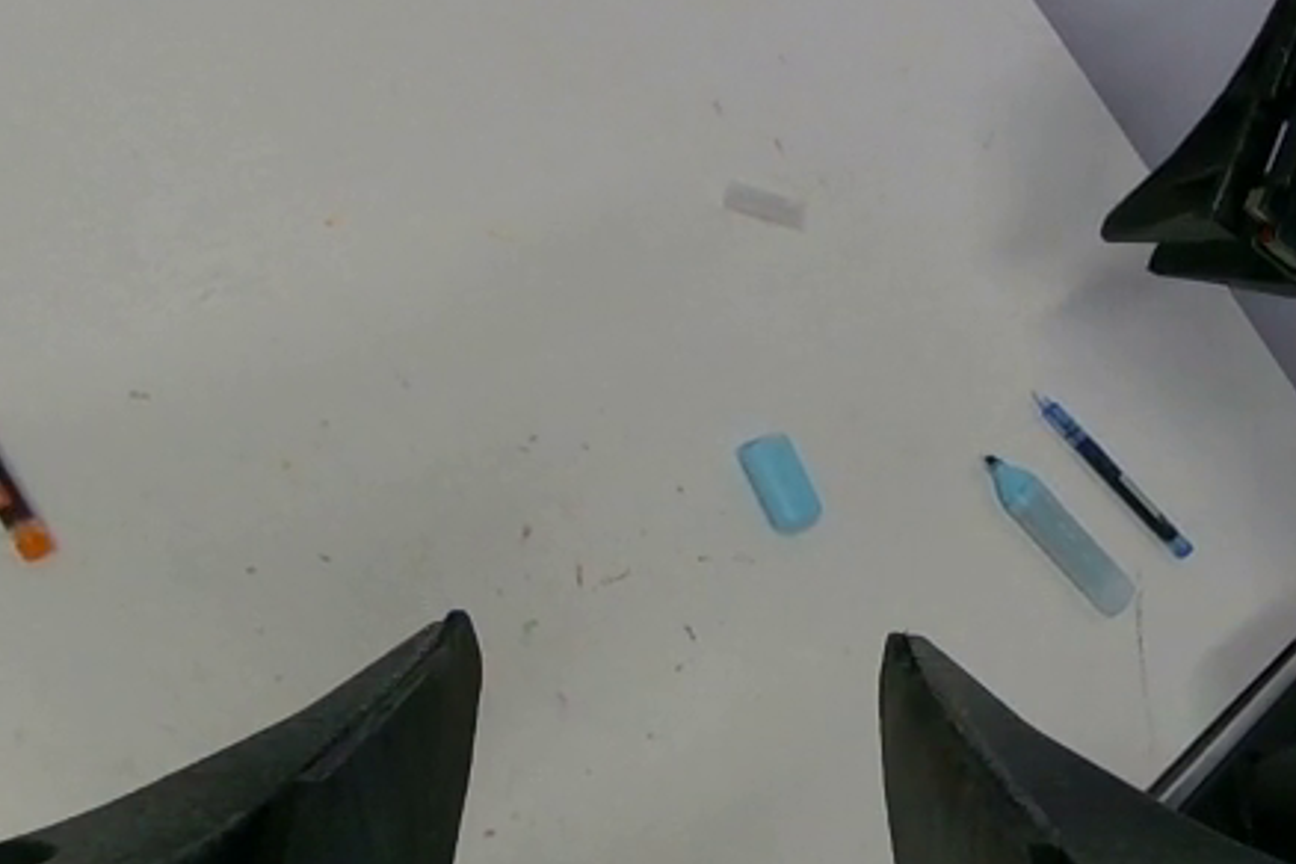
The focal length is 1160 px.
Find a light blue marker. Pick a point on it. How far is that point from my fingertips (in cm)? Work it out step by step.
Where the fingertips would meet: pixel (680, 654), depth: about 14.9 cm
Light blue marker: pixel (1022, 495), depth: about 57.6 cm
Forward = object depth - fingertip depth = 57.6 - 14.9 = 42.7 cm
Right of the fingertips: about 15.3 cm
Down from the fingertips: about -2.8 cm
Straight-line distance = sqrt(forward^2 + right^2 + down^2) = sqrt(42.7^2 + 15.3^2 + (-2.8)^2) = 45.4 cm
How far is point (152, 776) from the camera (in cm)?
37.4
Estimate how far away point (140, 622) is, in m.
0.39
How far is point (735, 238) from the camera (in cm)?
56.3
